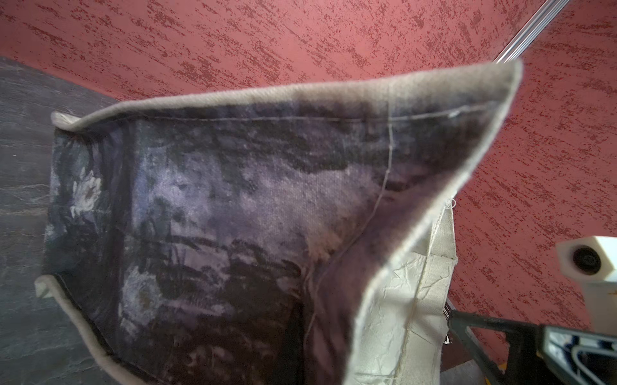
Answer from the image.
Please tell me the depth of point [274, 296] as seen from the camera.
10.2 cm
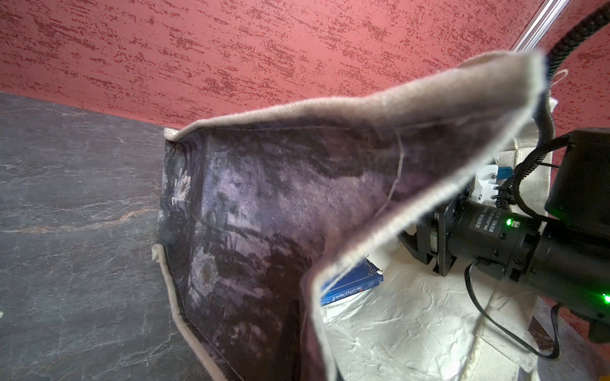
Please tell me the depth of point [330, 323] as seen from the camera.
24.5 cm
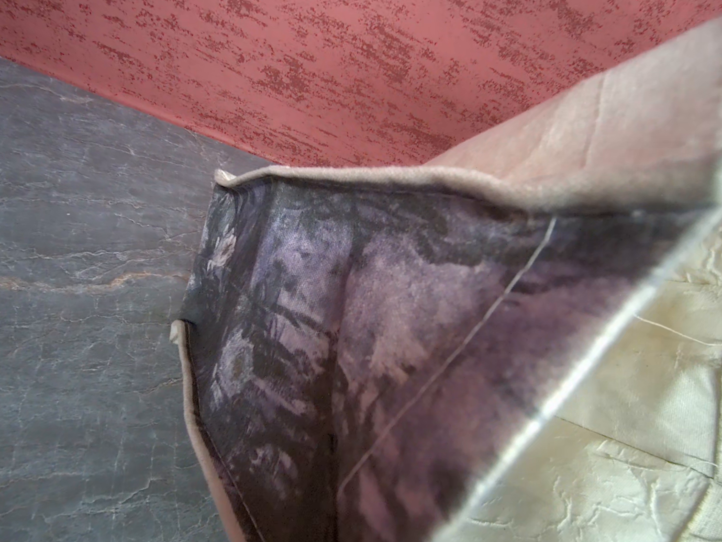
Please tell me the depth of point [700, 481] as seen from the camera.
22.5 cm
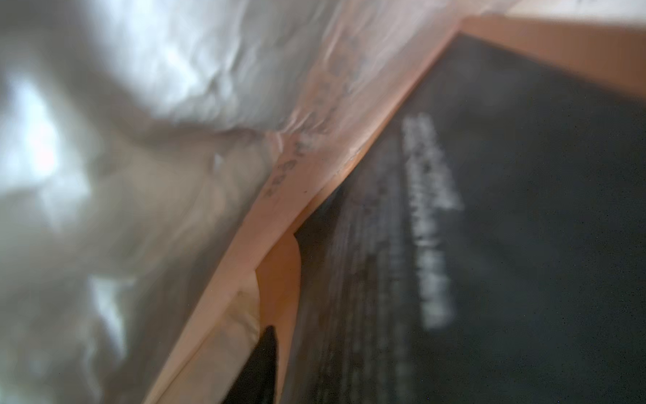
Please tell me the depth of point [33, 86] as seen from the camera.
3.9 cm
